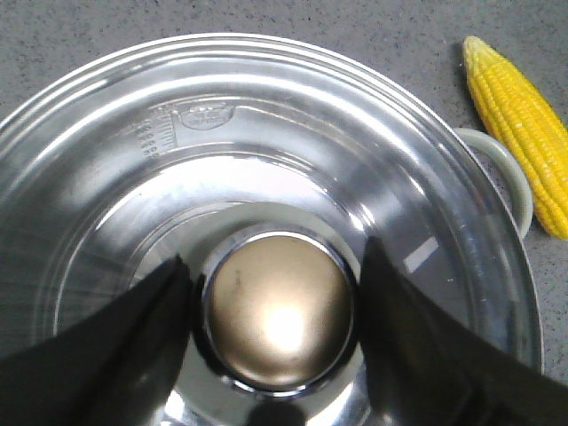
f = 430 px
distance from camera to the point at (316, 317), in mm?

104

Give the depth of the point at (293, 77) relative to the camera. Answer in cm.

20.3

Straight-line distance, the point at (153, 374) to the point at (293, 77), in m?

0.148

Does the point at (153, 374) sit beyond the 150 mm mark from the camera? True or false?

False.

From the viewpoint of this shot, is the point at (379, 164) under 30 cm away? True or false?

True.

